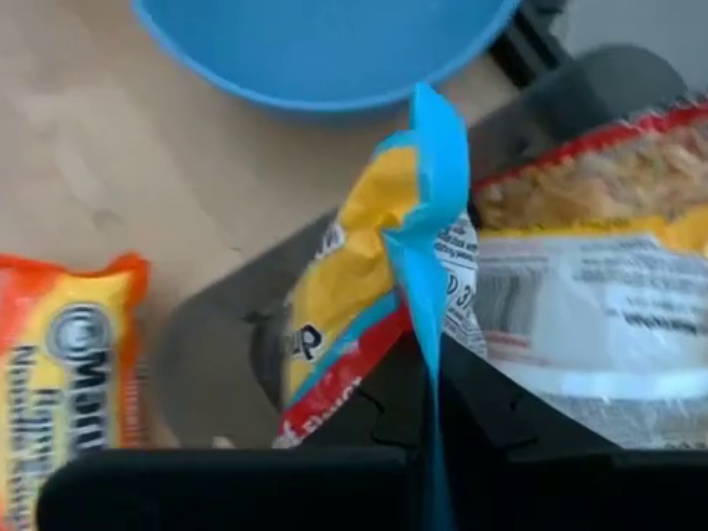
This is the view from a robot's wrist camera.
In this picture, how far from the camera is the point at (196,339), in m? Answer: 0.222
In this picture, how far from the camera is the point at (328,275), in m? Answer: 0.111
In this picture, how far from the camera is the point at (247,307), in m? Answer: 0.220
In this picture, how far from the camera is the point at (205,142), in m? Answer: 0.234
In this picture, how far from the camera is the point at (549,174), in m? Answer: 0.177
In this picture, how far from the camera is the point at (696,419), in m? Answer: 0.127
